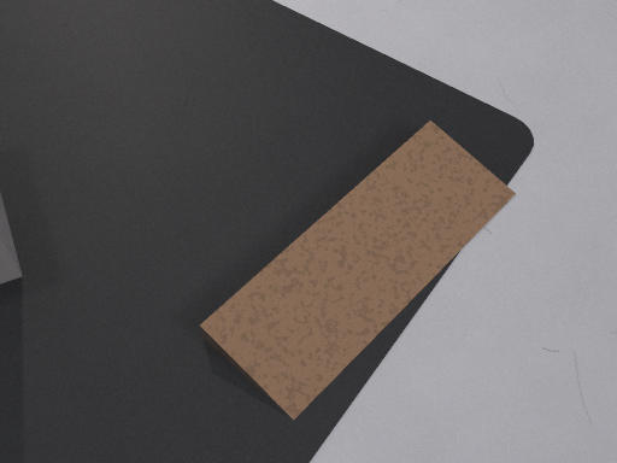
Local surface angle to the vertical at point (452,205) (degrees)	78
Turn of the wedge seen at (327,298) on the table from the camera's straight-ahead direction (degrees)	43
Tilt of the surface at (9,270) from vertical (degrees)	0
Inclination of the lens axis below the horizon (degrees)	56
